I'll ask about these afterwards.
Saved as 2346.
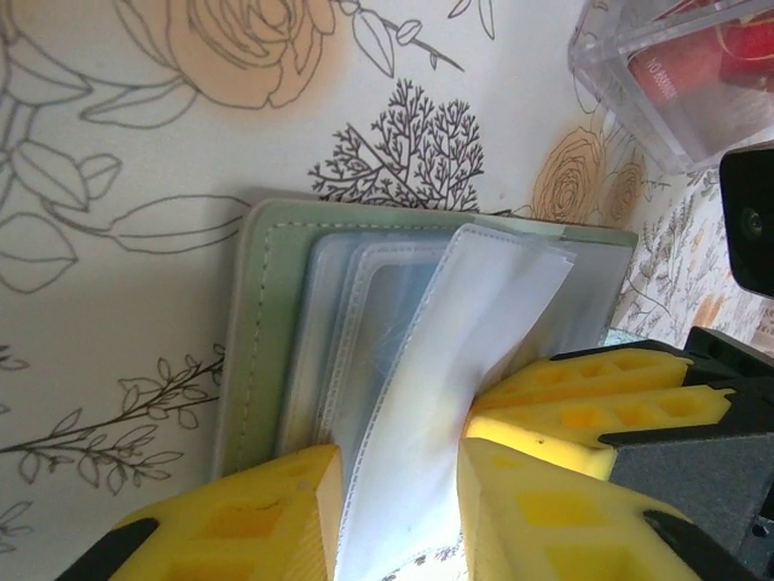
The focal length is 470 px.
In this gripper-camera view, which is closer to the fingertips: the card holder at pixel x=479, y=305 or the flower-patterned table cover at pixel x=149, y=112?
The card holder
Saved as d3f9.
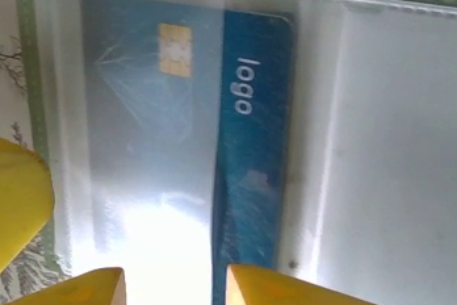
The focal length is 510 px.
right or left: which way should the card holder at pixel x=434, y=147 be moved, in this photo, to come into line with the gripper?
Left
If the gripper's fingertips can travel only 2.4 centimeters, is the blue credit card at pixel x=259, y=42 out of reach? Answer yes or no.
Yes
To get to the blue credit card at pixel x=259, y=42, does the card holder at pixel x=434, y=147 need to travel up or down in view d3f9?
Up
